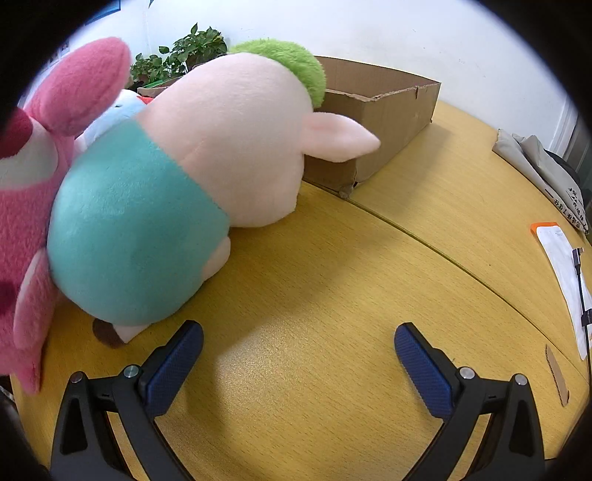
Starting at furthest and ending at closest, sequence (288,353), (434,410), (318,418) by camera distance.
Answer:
(288,353), (318,418), (434,410)

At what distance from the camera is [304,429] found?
85 millimetres

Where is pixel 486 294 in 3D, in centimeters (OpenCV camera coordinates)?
(13.8, 3.0, 12.0)

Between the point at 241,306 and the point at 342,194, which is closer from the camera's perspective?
the point at 241,306

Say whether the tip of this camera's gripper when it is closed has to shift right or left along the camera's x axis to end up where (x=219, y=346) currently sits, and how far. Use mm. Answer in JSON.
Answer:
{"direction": "left", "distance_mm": 43}

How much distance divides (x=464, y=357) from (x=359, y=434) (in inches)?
3.00

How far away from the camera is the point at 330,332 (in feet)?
0.38

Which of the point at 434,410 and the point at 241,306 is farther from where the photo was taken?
the point at 241,306

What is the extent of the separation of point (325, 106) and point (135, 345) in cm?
19.7

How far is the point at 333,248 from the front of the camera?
14.9 cm

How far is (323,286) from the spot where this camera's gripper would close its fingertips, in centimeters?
2.3

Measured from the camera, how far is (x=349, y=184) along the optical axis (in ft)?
0.55

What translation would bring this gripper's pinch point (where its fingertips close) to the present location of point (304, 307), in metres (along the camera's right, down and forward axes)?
(0.003, -0.007, -0.005)

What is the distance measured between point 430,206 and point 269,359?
0.580 ft

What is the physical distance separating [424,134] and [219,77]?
332mm

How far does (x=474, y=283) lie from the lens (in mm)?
127

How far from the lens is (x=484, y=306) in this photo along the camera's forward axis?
11.5 cm

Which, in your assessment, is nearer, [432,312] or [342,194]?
[432,312]

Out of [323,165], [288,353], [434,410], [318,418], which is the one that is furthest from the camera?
[323,165]

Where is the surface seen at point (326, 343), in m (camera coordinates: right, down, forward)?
(0.015, 0.047, 0.112)

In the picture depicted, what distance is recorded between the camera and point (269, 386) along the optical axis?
0.10m

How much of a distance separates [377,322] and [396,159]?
19.0 centimetres

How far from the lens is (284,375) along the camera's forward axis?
4.01 inches

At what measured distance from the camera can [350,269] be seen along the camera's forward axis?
139mm

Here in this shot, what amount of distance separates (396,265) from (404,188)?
3.64 inches

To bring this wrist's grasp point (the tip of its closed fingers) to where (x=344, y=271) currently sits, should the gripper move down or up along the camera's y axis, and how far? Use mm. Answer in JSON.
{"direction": "up", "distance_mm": 26}

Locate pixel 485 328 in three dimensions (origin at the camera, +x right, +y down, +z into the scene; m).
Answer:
(0.125, 0.050, 0.106)
